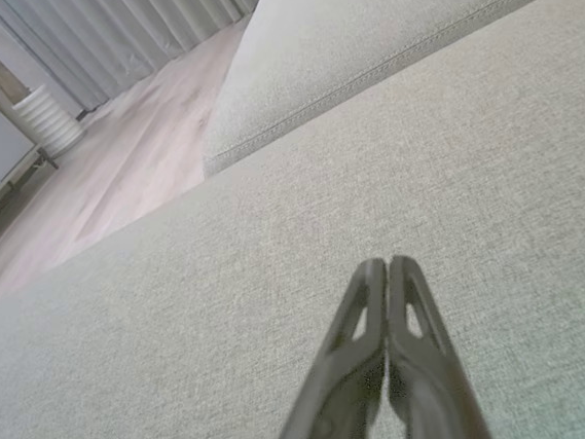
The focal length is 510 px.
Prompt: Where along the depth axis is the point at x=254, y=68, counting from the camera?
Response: 69.7cm

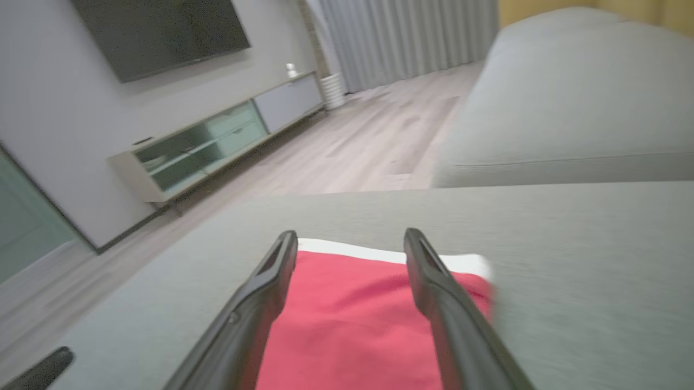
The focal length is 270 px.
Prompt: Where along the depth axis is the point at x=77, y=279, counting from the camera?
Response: 151.1cm

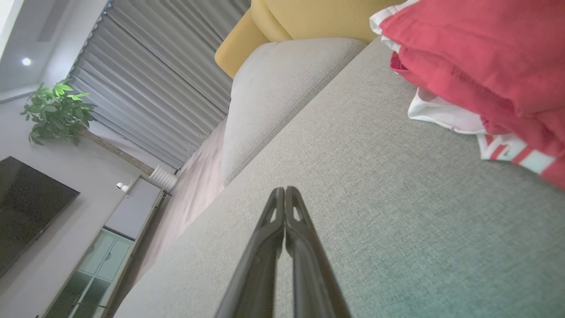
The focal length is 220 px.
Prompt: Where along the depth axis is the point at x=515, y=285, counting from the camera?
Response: 9.3cm

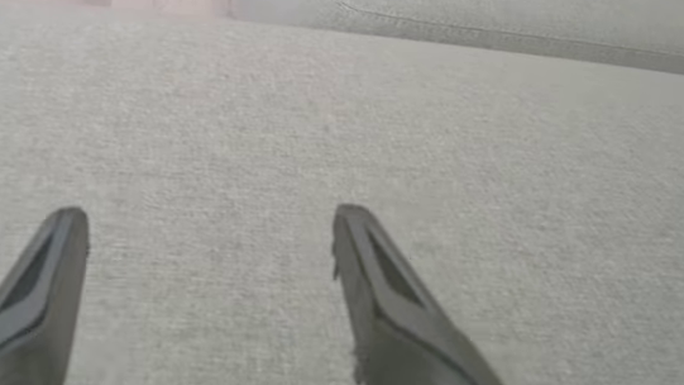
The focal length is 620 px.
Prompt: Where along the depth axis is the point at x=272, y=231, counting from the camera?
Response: 20.7cm

